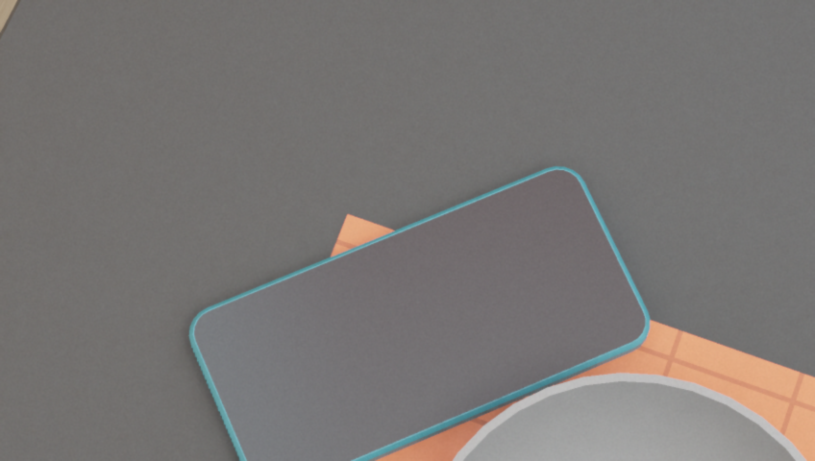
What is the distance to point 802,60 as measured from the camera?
0.993 metres

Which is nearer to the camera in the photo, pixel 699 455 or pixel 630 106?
pixel 699 455

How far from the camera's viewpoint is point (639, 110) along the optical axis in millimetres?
986

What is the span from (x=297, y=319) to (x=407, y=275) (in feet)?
0.145

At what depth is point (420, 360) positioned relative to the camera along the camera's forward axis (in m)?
0.943

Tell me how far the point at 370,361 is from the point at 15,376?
0.132 metres

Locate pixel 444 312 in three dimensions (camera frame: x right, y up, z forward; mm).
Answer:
(14, -30, 949)

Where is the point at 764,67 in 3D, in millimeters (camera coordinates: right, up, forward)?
(138, 63, 992)

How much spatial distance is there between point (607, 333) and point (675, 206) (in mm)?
61

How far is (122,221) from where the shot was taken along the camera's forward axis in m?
0.970

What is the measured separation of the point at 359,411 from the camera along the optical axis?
0.937 m

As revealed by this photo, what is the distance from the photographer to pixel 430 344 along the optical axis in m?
0.945

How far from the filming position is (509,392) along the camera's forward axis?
93.9 centimetres

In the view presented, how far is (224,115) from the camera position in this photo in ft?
3.231

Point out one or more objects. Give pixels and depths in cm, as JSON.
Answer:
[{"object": "phone", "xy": [422, 327], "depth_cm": 94.7}]

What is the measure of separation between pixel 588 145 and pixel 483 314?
0.082 meters
